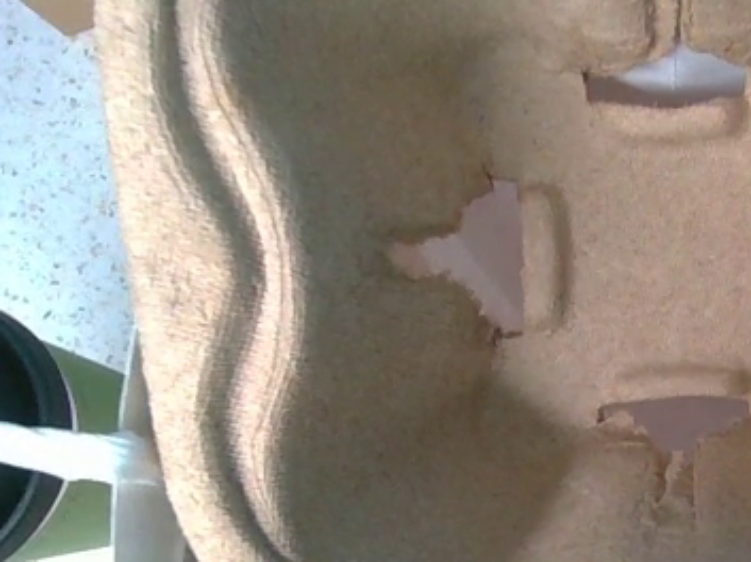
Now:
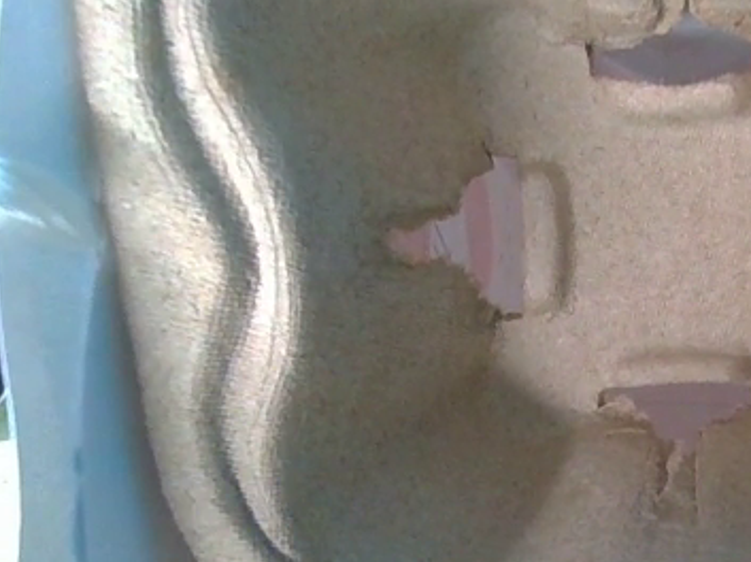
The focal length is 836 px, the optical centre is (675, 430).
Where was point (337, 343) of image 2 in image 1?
moved
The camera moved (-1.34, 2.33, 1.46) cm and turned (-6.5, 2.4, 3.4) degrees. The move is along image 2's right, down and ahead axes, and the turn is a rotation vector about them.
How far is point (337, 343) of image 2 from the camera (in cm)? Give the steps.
In image 1: it moved, so can't triangulate
Estimated depth ≈ 8.9 cm
